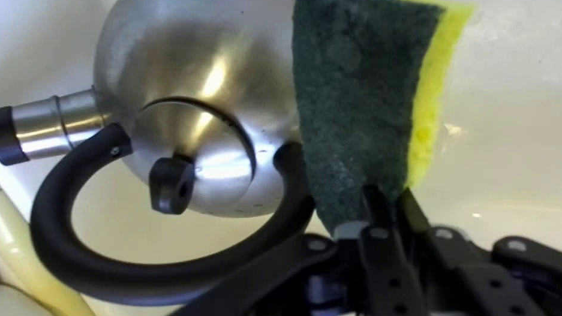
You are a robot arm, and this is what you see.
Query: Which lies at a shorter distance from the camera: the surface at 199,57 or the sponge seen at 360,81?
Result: The sponge seen at 360,81.
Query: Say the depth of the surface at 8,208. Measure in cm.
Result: ~32.3 centimeters.
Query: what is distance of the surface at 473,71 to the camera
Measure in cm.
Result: ~31.6 centimeters.
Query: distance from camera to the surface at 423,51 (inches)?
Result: ~5.3 inches.
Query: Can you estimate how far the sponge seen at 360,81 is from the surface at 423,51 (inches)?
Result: ~0.9 inches.
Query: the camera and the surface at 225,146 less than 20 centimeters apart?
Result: No.
